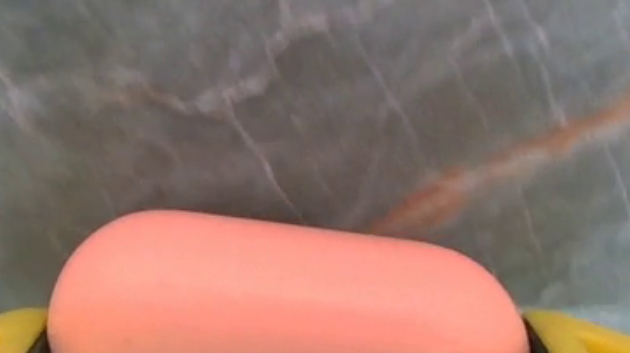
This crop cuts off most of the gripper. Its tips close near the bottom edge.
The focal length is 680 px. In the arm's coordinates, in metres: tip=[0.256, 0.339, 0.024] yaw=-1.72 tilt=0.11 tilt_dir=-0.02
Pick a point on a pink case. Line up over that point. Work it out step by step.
Pink case: at (286, 322)
Spot straight below the gripper: (293, 345)
Offset right in the image ≈ 0.000 m
Offset up in the image ≈ 0.014 m
Image right, in the arm's axes = (cos(yaw), sin(yaw)) = (cos(-1.72), sin(-1.72)) = (-0.149, -0.989)
Image up, in the arm's axes = (-sin(yaw), cos(yaw)) = (0.989, -0.149)
Move = offset right × image right + offset up × image up = 0.000 × (-0.149, -0.989) + 0.014 × (0.989, -0.149) = (0.014, -0.002) m
Target = tip + move = (0.256, 0.339) + (0.014, -0.002) = (0.270, 0.337) m
Length of the move = √(0.014² + (-0.002)²) = 0.014 m
Lined up before moving (within 0.02 m)? 0.014 < 0.02, so yes
